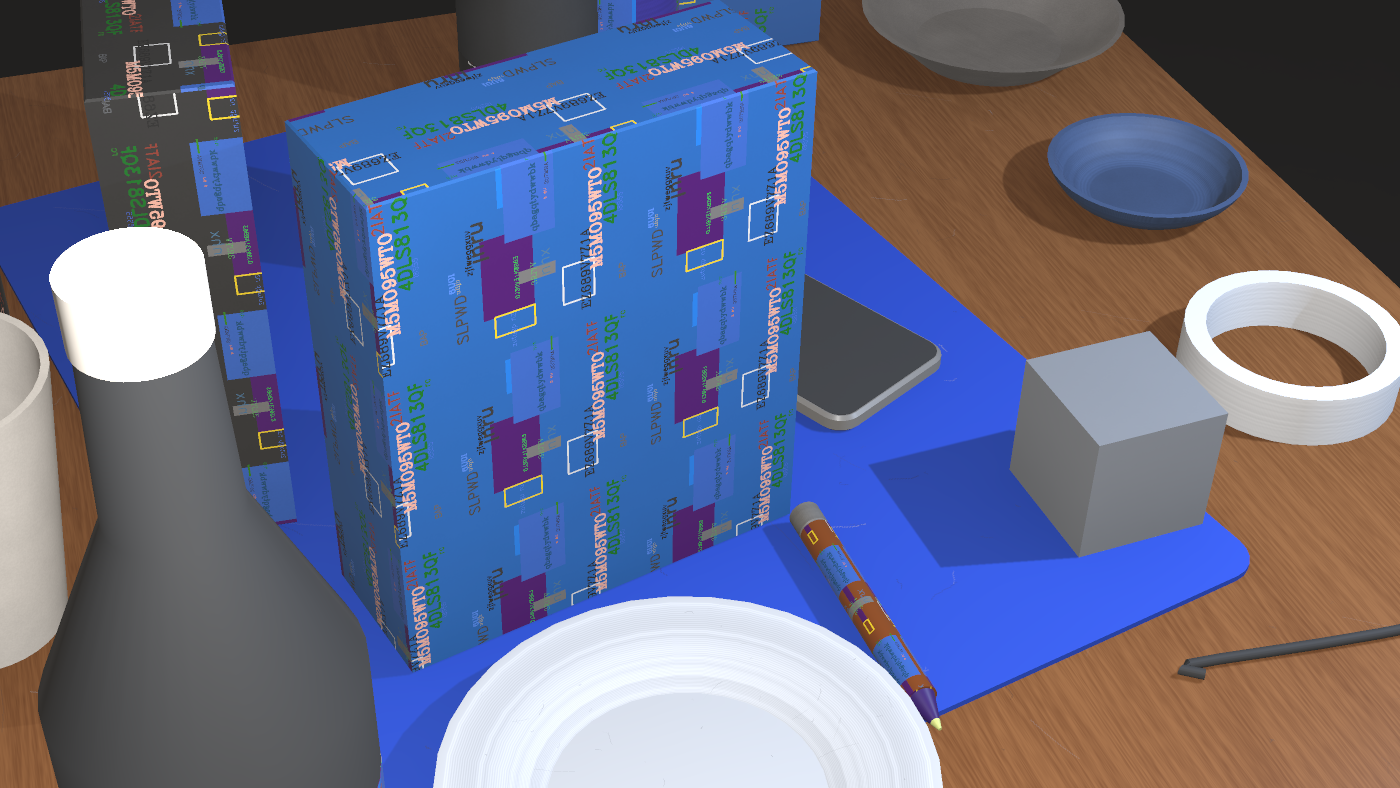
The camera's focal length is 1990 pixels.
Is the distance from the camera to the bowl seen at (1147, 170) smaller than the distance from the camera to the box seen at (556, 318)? no
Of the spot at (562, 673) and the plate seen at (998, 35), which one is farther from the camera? The plate seen at (998, 35) is the farther one.
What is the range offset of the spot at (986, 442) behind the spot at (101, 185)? Around 15.8 cm deeper.
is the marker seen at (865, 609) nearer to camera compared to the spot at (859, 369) yes
